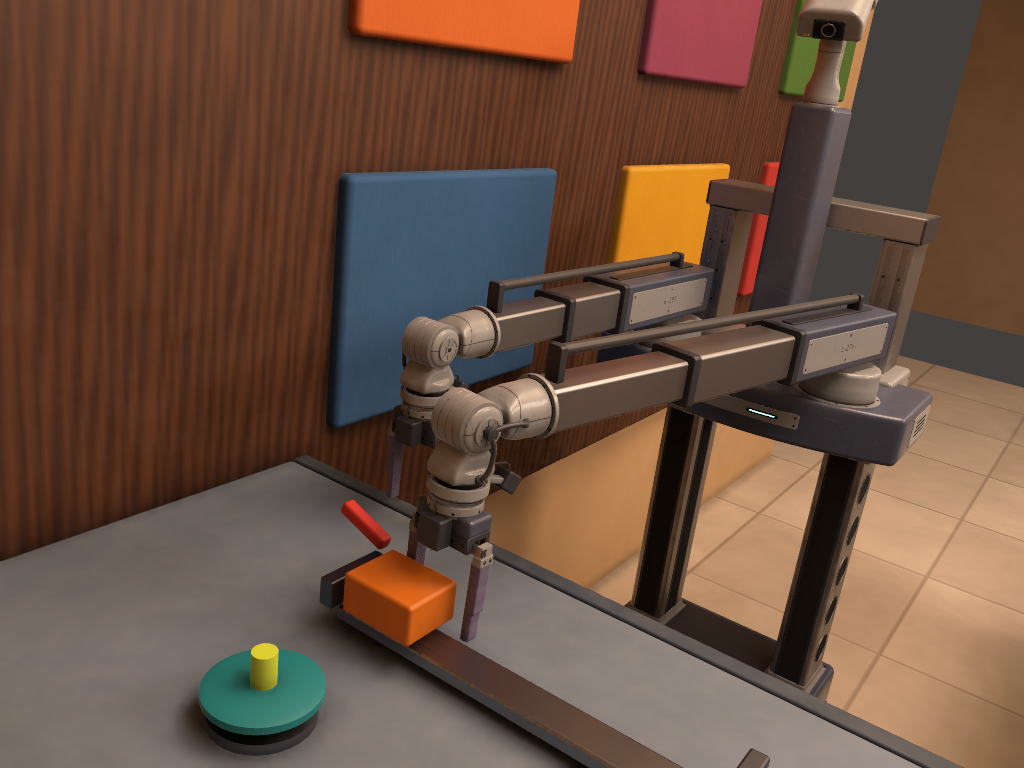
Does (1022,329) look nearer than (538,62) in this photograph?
No

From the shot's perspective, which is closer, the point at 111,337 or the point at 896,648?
the point at 111,337

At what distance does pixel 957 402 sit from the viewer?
5.016m

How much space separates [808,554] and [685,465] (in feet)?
1.032

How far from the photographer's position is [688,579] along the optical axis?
286.3 centimetres

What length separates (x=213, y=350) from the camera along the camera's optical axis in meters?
1.285

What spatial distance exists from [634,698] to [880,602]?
2.169 meters

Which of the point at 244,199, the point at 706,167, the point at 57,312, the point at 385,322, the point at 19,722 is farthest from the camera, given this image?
the point at 706,167

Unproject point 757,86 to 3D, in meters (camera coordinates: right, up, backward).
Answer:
(0.694, 0.841, -2.563)

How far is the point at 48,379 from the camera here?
1097mm

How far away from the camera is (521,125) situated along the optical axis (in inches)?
67.70

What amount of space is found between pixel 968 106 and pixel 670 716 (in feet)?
23.087

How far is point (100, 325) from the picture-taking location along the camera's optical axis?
3.715 feet

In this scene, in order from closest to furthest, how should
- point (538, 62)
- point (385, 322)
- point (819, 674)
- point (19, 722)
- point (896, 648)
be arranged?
point (19, 722), point (385, 322), point (538, 62), point (819, 674), point (896, 648)

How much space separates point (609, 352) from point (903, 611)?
5.408ft

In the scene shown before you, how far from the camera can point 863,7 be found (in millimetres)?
1479

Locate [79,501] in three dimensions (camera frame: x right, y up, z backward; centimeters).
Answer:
(-56.3, -15.3, -118.0)

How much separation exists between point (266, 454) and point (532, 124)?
811mm

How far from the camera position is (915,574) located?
3072 millimetres

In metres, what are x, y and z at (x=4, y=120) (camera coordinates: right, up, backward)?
(-0.544, 0.283, -0.972)

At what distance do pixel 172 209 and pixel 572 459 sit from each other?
1.440 metres

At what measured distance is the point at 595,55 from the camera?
1855 millimetres

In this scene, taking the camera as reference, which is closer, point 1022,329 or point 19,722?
point 19,722
